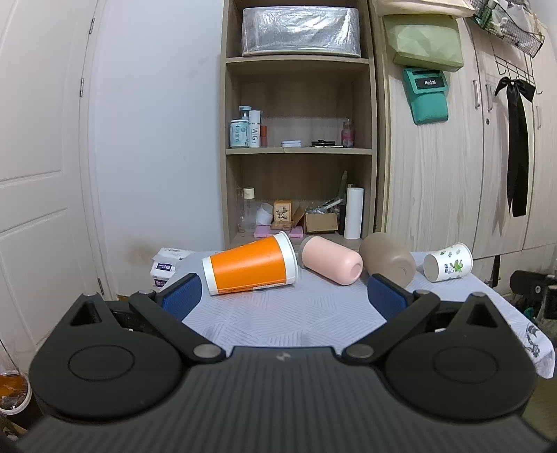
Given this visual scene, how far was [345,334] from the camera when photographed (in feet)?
0.987

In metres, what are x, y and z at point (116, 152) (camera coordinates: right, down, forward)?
(-0.854, -0.318, 1.124)

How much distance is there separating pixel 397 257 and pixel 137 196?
4.038 ft

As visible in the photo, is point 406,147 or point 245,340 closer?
point 245,340

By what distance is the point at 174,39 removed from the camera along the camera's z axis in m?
0.995

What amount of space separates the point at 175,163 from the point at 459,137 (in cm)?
118.2

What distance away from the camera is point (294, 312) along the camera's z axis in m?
0.353

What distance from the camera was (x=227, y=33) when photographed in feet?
2.274

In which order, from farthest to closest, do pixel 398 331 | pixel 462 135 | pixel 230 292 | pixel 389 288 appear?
1. pixel 462 135
2. pixel 230 292
3. pixel 389 288
4. pixel 398 331

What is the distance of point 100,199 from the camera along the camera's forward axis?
1.177 metres

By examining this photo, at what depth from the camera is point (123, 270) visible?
1281 millimetres

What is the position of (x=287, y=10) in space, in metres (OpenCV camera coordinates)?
(0.018, -0.663, 0.656)

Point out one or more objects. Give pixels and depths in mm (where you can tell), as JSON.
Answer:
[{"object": "grey-white cloth", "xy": [279, 317], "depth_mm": 341}, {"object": "white door", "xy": [38, 174]}, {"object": "taupe cup", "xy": [388, 263], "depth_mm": 374}, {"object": "orange paper cup", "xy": [249, 268], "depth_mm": 382}, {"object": "white floral paper cup", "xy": [449, 267], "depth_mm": 391}, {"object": "tissue pack", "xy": [165, 267], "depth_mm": 967}]

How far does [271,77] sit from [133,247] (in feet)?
3.599

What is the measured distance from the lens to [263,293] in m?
0.402

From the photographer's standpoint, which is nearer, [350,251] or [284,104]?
[350,251]

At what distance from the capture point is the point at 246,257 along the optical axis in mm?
387

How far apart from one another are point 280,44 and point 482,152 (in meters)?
0.774
